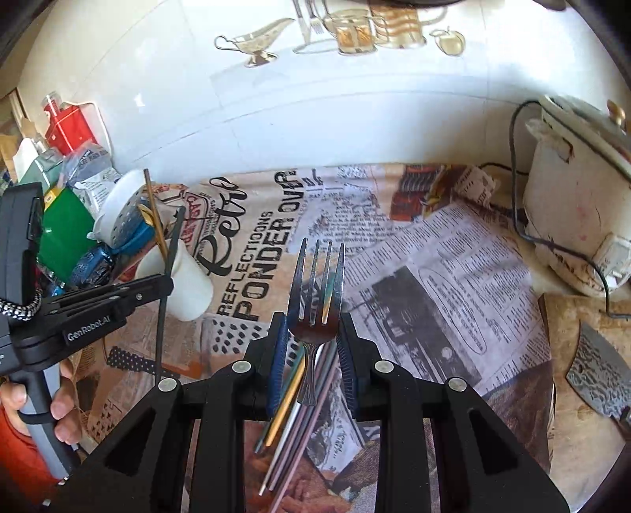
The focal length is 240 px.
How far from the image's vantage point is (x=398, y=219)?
35.3 cm

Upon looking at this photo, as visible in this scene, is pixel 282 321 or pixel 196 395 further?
pixel 282 321

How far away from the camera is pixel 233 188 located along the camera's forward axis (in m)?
0.469

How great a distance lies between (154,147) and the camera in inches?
17.19

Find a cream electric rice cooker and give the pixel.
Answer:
(571, 221)

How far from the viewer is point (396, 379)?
0.070m

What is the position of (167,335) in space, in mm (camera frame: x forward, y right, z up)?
(318, -219, -115)

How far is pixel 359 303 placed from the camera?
0.924 ft

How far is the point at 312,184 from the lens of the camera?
0.429 m

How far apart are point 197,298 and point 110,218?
0.930 ft

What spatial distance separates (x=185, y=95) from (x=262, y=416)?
0.495 meters

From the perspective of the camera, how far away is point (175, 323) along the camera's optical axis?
13.00 inches

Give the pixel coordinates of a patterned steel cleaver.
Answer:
(597, 375)

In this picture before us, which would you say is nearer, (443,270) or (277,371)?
(277,371)

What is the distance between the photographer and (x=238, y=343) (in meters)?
0.287

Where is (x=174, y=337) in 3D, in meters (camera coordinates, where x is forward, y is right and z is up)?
(0.313, -0.201, -0.115)

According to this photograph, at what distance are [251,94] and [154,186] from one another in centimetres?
29.3

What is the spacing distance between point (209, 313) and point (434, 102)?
463 mm
